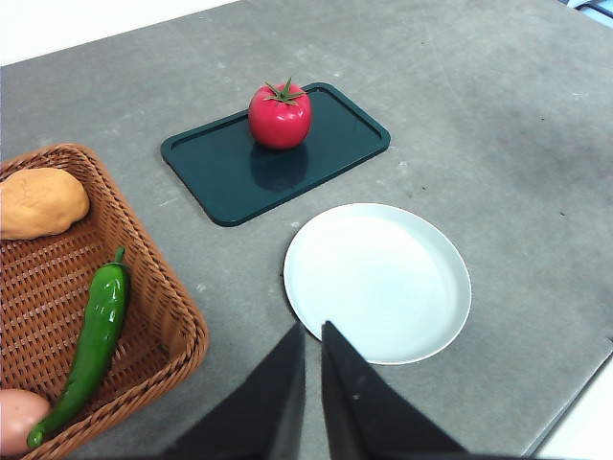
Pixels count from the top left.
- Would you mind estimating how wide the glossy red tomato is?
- around 0.077 m
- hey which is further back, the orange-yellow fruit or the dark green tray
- the dark green tray
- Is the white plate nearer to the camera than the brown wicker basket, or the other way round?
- the brown wicker basket
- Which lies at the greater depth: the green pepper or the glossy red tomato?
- the glossy red tomato
